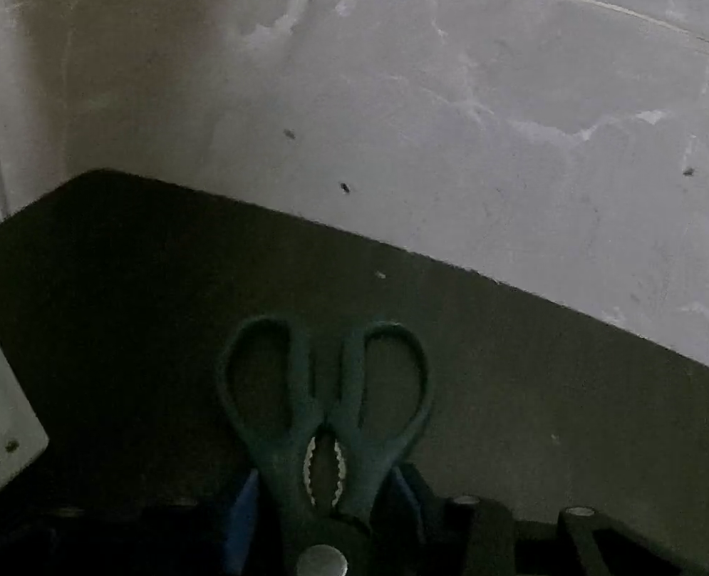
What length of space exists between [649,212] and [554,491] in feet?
0.406

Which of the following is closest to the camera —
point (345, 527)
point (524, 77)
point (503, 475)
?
point (345, 527)

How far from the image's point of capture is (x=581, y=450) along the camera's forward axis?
0.171m

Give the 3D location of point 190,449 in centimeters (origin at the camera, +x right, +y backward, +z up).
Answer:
(-5.4, -16.2, -5.3)

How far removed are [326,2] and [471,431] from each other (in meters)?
0.195

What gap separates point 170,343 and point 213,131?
0.491 ft

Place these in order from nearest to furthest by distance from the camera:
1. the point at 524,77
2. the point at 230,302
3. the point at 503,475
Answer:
the point at 503,475, the point at 524,77, the point at 230,302

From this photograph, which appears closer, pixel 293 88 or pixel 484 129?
pixel 484 129

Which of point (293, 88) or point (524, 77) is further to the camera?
point (293, 88)

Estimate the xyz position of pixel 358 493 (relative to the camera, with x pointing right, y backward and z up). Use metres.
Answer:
(0.001, -0.140, -0.057)

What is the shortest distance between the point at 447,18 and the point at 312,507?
0.192 meters

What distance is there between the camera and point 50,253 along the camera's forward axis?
248mm

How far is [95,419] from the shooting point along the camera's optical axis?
168 mm

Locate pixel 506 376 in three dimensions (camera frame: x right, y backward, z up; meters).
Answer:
(0.059, -0.198, -0.033)

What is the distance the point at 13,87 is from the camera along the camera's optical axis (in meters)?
0.373

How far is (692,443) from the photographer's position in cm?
17.5

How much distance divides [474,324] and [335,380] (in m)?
0.067

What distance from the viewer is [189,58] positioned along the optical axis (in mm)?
274

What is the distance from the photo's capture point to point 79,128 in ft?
1.174

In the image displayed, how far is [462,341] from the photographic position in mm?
210

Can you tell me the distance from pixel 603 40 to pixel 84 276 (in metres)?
0.252

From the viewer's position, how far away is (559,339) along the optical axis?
0.215 meters
